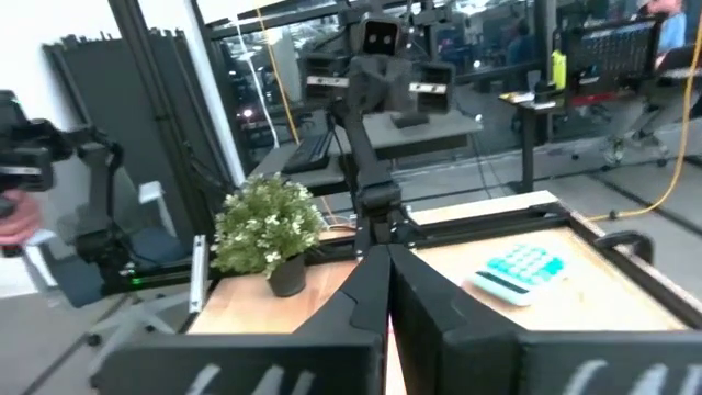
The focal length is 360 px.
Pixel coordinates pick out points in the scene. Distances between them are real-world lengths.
From pixel (585, 288) to pixel (621, 135) it is 3.1m.
In camera coordinates, pixel (215, 46) has a depth of 3.4m.
Relative to the camera, pixel (621, 135) sits at a depth of 3.0m.
In the depth comparison of pixel (619, 154) and pixel (585, 288), the closer one is pixel (585, 288).
